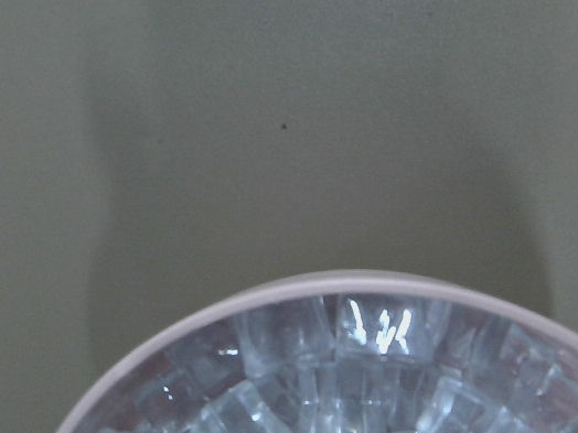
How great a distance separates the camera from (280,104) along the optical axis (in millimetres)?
219

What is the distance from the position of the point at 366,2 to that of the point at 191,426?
6.92 inches

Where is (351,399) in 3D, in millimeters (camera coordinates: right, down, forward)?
(20, 60, 169)

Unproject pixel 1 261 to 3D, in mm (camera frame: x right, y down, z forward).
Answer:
(-137, 21, 242)

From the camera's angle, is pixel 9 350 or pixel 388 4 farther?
pixel 9 350

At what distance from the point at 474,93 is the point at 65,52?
178mm

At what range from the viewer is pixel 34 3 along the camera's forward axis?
0.220 meters

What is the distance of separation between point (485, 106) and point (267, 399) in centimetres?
14.5

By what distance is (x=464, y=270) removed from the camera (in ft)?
0.739

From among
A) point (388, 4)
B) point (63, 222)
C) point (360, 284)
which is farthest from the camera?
point (63, 222)

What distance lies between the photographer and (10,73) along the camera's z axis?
22.6 centimetres

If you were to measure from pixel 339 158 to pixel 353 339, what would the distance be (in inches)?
3.42

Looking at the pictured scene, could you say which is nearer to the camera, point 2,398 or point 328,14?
point 328,14

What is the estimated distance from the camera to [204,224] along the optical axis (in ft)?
0.758

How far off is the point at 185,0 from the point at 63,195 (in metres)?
0.104

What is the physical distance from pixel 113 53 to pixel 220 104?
0.171 feet

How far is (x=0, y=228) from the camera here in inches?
9.41

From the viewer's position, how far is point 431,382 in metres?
0.166

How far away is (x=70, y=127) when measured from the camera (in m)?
0.228

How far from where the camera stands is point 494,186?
21.8cm

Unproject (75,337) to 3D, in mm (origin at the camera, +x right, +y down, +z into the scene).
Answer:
(-102, 58, 245)

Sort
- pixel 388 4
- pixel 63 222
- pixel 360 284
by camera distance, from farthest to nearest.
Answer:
pixel 63 222, pixel 388 4, pixel 360 284

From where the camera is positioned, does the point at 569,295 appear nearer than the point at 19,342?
Yes
